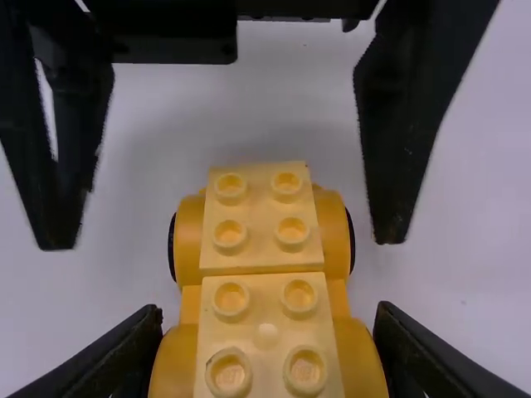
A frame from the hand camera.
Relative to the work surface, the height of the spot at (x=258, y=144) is 0 millimeters.
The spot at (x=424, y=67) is 76 millimeters above the work surface.
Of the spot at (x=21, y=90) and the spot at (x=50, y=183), the spot at (x=50, y=183) is lower.
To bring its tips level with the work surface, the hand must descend 22 millimeters.
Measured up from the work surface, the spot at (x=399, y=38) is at 76 millimeters.
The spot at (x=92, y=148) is 42 millimeters above the work surface.
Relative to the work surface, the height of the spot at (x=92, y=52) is 62 millimeters.
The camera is 118 millimeters above the work surface.
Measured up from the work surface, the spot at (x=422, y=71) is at 75 millimeters.
